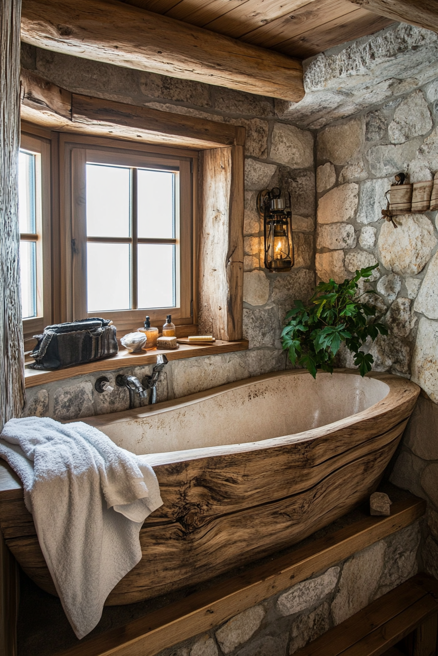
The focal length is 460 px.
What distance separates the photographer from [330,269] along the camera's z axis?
277cm

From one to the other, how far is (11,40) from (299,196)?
1.96 m

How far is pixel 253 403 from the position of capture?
8.10 ft

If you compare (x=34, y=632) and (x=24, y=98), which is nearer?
(x=34, y=632)

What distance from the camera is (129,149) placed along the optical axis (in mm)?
2336

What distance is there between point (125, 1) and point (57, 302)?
1.29 m

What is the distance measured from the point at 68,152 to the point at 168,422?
1369 millimetres

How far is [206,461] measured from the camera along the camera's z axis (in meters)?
1.36

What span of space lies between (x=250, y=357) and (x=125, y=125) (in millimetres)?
1362

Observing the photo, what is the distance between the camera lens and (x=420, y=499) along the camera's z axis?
7.11 feet

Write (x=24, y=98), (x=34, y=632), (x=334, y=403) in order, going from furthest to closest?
(x=334, y=403), (x=24, y=98), (x=34, y=632)

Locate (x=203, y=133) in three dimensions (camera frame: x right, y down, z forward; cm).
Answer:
(-8, -99, 231)

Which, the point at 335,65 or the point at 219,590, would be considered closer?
the point at 219,590

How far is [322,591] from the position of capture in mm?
1708

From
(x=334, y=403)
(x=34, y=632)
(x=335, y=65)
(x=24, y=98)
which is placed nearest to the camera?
(x=34, y=632)

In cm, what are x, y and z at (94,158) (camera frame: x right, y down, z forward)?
(-61, -83, 224)

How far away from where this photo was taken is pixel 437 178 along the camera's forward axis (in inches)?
82.2

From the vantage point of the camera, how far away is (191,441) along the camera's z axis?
2.23 metres

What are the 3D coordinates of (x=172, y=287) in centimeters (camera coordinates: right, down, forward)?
(-27, -24, 263)

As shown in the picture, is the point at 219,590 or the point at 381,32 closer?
the point at 219,590

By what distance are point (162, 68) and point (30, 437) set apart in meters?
1.60

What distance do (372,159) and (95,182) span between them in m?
1.46

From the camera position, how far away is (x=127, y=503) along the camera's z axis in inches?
47.1
